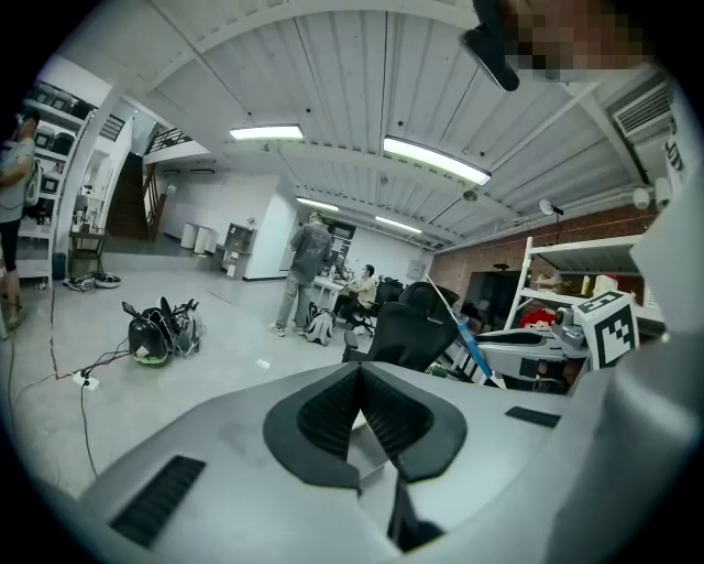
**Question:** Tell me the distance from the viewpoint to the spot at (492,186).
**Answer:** 180.3cm

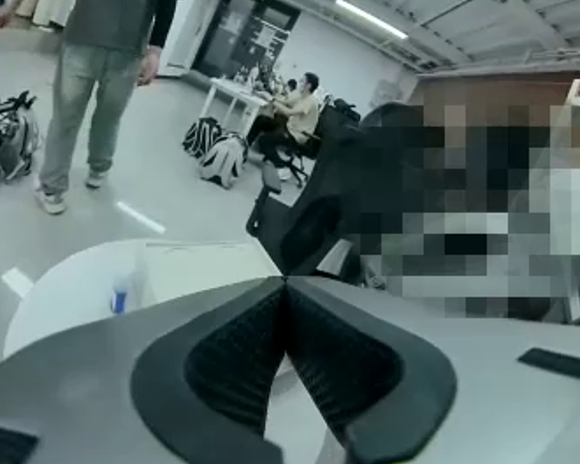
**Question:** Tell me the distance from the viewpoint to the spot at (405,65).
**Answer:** 391.5cm

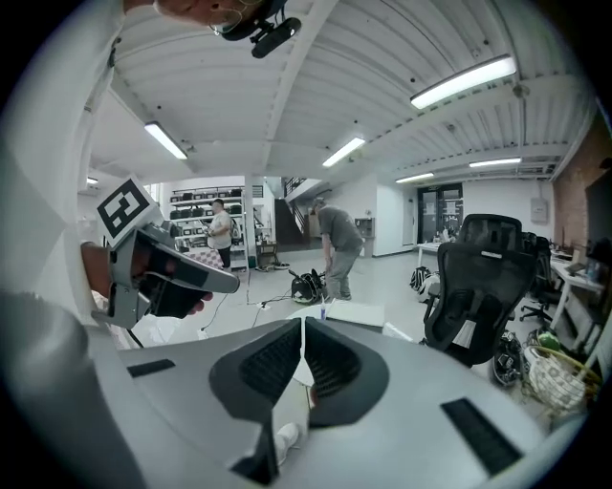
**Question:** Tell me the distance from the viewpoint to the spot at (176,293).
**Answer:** 14.4cm

